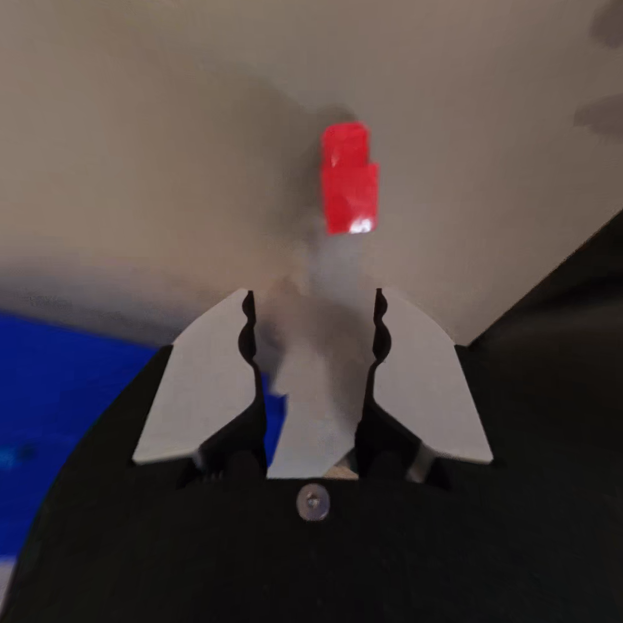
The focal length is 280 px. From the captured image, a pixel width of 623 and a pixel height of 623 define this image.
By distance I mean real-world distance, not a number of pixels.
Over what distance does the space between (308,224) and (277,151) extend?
5.0 cm

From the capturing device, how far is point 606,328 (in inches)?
10.14

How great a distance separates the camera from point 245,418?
69 millimetres

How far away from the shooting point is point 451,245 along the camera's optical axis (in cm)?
21.6

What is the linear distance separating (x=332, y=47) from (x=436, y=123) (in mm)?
74

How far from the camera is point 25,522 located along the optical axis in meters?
0.271

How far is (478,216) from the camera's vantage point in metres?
0.204

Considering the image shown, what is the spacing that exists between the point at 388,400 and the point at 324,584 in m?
0.040

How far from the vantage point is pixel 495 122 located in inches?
6.70

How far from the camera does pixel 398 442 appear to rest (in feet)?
0.217

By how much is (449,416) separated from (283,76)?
0.183m

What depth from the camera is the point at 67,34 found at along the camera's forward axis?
0.452 feet

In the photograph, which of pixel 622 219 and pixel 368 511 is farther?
pixel 622 219

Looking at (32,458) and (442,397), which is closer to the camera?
(442,397)

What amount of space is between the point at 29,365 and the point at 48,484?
0.645ft

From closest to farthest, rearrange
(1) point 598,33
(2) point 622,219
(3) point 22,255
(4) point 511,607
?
(4) point 511,607
(1) point 598,33
(3) point 22,255
(2) point 622,219

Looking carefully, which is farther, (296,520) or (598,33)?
(598,33)

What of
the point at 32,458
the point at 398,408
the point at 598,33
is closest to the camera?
the point at 398,408

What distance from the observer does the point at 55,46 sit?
0.140 m

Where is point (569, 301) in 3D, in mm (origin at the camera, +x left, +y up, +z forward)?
(-262, 9, 272)

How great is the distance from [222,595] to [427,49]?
0.227m

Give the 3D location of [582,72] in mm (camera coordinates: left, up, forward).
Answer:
(-160, 141, 158)

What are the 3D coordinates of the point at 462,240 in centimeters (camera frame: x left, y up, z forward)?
(-12.0, 5.5, 21.4)
